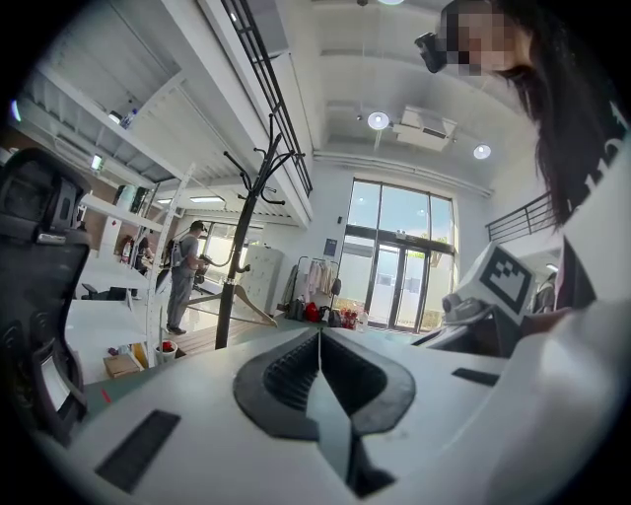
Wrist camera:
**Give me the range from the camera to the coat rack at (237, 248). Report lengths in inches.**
Approximately 21.8 in.

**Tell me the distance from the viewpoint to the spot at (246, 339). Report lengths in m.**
I'd estimate 1.940 m.

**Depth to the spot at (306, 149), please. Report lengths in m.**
About 3.678 m.

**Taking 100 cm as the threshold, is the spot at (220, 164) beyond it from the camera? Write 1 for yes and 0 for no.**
1

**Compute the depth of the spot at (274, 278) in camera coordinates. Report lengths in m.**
Looks like 3.677 m.

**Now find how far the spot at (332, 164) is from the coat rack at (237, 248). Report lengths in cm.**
Around 481.2 cm.

